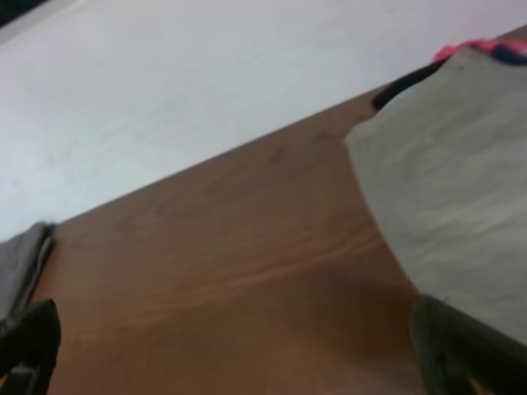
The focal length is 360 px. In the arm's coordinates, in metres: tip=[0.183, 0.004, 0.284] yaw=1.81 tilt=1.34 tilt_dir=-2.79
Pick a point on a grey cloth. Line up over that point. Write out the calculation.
Grey cloth: pixel (468, 154)
Where the gripper would land: below the picture
Error right in the picture ~ 0.191 m
Error up in the picture ~ 0.310 m
Picture right, in the arm's axes = (cos(yaw), sin(yaw)) = (cos(1.81), sin(1.81)) = (-0.237, 0.972)
Picture up, in the arm's axes = (-sin(yaw), cos(yaw)) = (-0.972, -0.237)
Move = error right * picture right + error up * picture up = 0.191 * (-0.237, 0.972) + 0.310 * (-0.972, -0.237) = (-0.347, 0.112) m
Goal = tip + move = (0.183, 0.004) + (-0.347, 0.112) = (-0.164, 0.116) m
Length of the move = sqrt((-0.347)**2 + 0.112**2) = 0.365 m
Lined up to begin with (within 0.02 m)? 0.365 >= 0.02, so no
